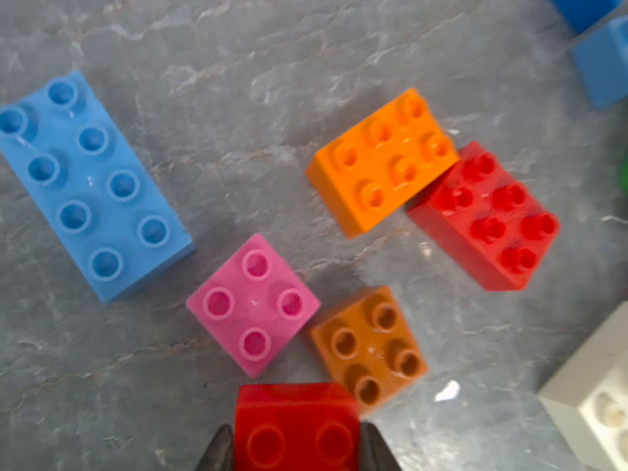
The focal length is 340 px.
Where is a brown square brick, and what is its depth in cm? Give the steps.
Pixel: (369, 345)
Opposite edges: (342, 302), (397, 394)
Size in the image = sqrt((397 - 342)^2 + (394 - 302)^2) = 107 px
Physical size: about 3.4 cm
Depth = focal length * physical size / size in the image = 340 * 3.4 / 107 = 10.8 cm
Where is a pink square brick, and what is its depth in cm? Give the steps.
Pixel: (254, 302)
Opposite edges: (217, 341), (292, 271)
Size in the image = sqrt((292 - 217)^2 + (341 - 271)^2) = 103 px
Physical size: about 3.2 cm
Depth = focal length * physical size / size in the image = 340 * 3.2 / 103 = 10.6 cm
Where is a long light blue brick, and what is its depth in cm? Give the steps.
Pixel: (85, 181)
Opposite edges: (30, 94), (150, 276)
Size in the image = sqrt((150 - 30)^2 + (276 - 94)^2) = 218 px
Physical size: about 6.4 cm
Depth = focal length * physical size / size in the image = 340 * 6.4 / 218 = 10.0 cm
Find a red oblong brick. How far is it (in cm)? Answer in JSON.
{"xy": [486, 215], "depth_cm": 13.2}
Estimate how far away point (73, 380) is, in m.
0.115
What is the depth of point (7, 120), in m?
0.102
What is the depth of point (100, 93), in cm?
12.8
